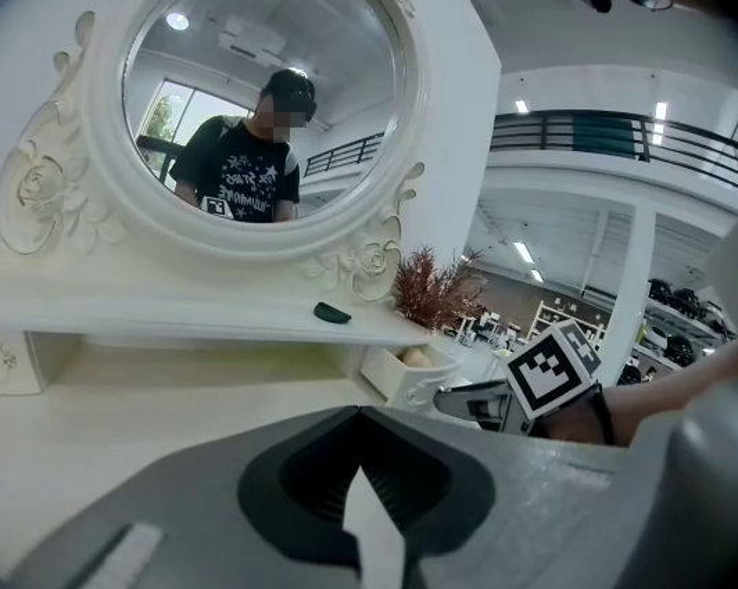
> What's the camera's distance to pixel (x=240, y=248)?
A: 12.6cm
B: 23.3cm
B
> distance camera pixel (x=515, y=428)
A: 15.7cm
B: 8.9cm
A
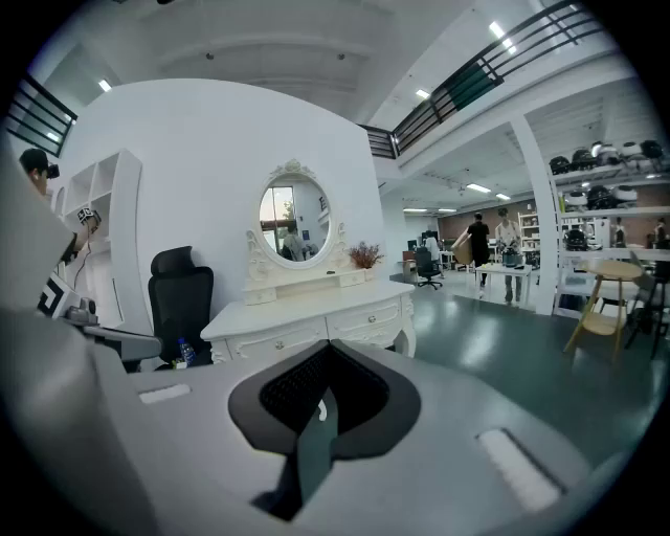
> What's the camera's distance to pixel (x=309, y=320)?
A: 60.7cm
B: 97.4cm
A
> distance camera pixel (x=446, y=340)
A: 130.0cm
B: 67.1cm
A
